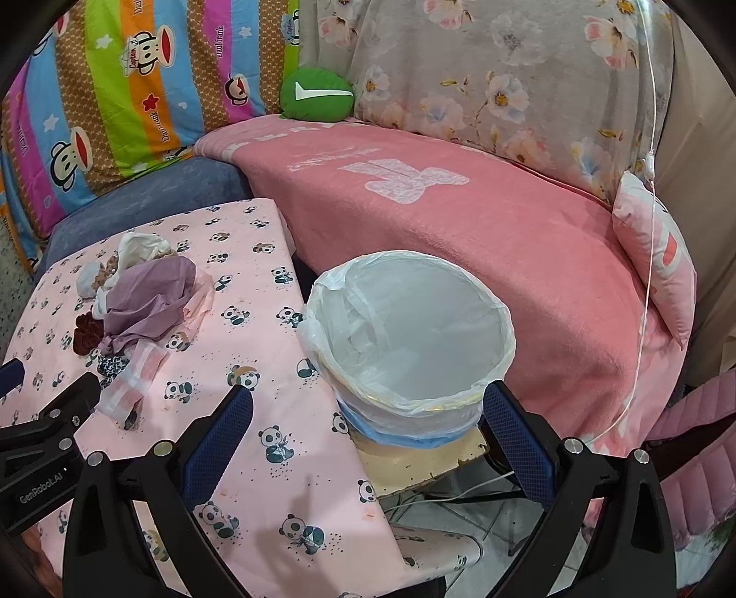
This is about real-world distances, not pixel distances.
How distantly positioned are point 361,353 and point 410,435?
25.6 centimetres

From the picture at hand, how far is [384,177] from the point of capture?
1.797 ft

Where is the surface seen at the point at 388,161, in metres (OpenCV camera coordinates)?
(0.048, -0.369, 0.641)

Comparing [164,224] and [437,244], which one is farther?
[164,224]

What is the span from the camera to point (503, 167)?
2.407 ft

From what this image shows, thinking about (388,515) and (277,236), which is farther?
(388,515)

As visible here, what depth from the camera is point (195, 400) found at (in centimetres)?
23.2

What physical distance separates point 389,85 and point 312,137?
0.461 meters

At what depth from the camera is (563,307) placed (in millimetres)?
327

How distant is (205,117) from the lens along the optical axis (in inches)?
31.71

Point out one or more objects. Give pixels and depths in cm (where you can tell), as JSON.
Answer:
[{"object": "pink-blanketed sofa", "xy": [460, 207], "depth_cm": 48.2}, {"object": "white-lined bin", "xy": [409, 331], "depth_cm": 48.9}, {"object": "pink pillow", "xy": [658, 248]}]

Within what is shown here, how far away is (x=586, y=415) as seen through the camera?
0.313m

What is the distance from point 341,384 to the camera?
0.843ft

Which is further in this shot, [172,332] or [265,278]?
[265,278]

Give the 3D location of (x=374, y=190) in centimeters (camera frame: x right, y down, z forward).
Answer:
(0.8, -21.7, 48.8)

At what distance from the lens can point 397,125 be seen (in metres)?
1.048

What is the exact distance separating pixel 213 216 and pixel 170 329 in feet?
0.971

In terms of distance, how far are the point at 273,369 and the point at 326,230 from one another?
0.370m
